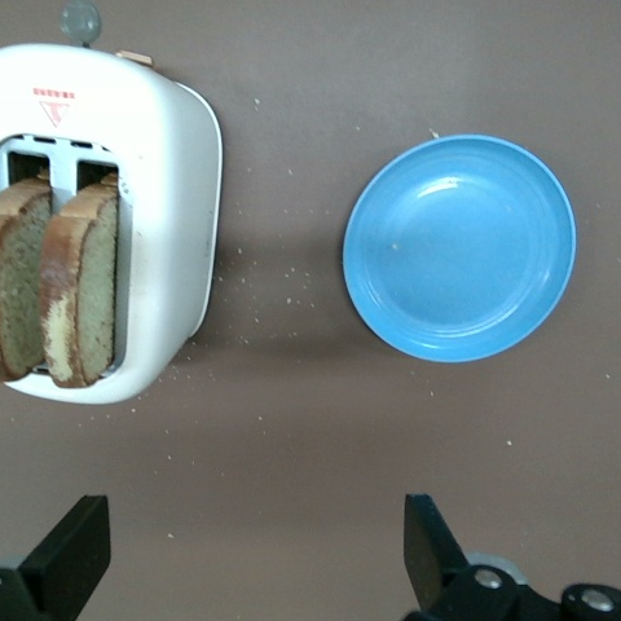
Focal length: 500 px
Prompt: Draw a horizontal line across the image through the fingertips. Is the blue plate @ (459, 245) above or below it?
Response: above

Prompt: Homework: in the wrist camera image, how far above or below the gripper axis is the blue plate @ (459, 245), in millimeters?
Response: up: 101 mm

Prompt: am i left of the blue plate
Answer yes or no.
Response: yes

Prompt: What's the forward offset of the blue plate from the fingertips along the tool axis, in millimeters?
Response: 295 mm

